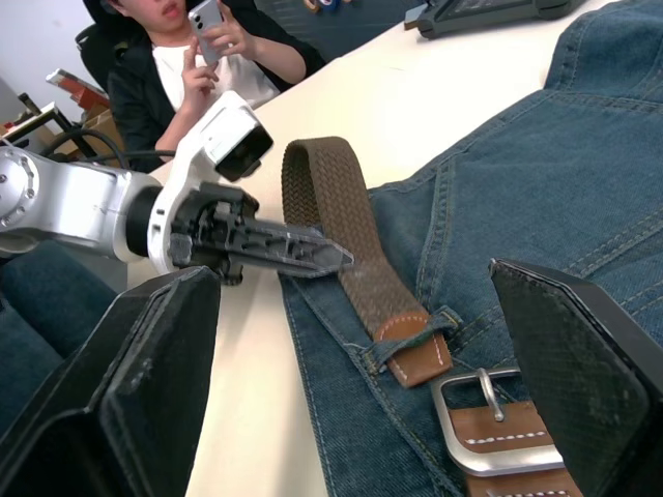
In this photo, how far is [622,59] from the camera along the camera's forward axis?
0.292 m

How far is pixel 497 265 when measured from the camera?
0.099 metres

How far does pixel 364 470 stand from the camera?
15.9 cm

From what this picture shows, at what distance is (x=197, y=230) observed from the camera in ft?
0.792

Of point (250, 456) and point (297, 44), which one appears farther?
point (297, 44)

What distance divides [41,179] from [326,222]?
0.174 metres

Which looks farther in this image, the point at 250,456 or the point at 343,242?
the point at 343,242

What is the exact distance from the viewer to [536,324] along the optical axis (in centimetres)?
8.2

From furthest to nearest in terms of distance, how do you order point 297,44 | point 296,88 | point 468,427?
point 297,44, point 296,88, point 468,427

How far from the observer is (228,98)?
0.816 ft

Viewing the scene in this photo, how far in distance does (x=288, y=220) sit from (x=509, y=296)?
21.7cm

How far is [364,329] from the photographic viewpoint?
210mm

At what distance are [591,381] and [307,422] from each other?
0.157m

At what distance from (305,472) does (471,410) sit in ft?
0.270

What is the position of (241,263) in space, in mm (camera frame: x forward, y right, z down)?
(251, -56, 12)

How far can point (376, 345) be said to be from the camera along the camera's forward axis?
19.5 cm

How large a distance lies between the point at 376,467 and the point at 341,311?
8.6 cm

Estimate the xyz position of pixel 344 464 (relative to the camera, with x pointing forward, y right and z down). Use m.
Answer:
(0.164, 0.004, 0.089)

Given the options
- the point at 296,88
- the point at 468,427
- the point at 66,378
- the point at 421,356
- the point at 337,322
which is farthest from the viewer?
the point at 296,88

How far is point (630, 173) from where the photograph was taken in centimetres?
22.0

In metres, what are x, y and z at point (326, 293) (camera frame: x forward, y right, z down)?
(0.241, -0.004, 0.029)

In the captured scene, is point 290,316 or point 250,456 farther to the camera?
point 290,316
